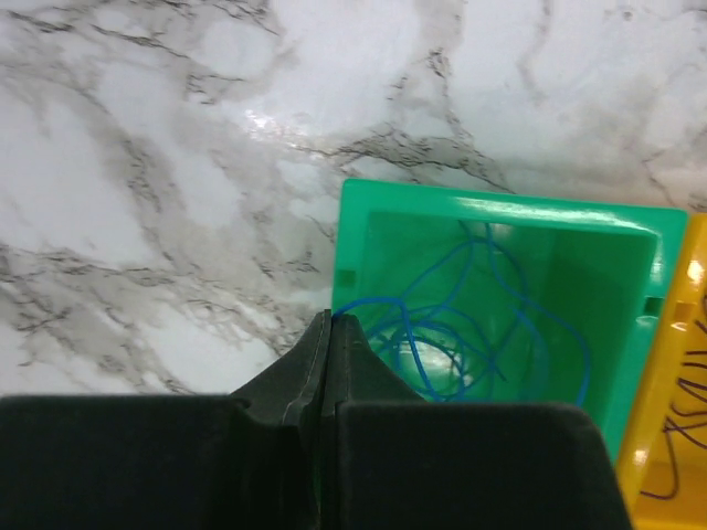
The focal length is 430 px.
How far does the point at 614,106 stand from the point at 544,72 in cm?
3.9

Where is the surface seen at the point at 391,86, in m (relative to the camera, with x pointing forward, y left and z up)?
(0.212, -0.017, 0.090)

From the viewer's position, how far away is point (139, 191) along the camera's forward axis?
0.752 ft

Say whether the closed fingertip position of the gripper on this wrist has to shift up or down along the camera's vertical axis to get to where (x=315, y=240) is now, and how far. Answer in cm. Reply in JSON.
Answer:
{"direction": "up", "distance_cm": 3.5}

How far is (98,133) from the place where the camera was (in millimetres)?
222

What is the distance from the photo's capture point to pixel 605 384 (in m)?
0.168

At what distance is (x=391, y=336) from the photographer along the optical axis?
243 mm

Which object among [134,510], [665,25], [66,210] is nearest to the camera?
[134,510]

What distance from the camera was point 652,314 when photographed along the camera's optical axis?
6.09 inches

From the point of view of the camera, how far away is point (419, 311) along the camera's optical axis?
0.783ft

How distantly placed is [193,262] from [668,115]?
0.256 m

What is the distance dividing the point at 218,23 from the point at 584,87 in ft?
0.593

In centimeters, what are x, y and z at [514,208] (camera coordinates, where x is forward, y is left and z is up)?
(14.6, -5.3, 2.1)

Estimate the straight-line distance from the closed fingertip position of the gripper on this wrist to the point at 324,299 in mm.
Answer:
93

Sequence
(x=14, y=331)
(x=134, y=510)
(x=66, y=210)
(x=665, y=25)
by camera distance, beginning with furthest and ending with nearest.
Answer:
(x=14, y=331)
(x=66, y=210)
(x=665, y=25)
(x=134, y=510)

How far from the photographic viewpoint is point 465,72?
0.209 metres

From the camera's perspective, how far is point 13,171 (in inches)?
9.00

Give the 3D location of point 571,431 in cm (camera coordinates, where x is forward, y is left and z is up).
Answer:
(3.2, -1.6, -1.2)

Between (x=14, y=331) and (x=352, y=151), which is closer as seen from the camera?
(x=352, y=151)

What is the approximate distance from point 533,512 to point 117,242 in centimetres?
25.5

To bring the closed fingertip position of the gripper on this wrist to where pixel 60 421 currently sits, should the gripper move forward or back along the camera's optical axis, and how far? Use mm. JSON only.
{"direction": "back", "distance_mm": 117}

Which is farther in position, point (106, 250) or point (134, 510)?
point (106, 250)

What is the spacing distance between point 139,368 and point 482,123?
237 mm

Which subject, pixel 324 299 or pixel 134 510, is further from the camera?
pixel 324 299

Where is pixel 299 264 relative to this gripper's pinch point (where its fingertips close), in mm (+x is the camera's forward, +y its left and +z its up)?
(88, 25, 22)

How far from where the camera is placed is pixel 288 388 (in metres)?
0.083

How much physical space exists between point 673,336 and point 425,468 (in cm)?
16.7
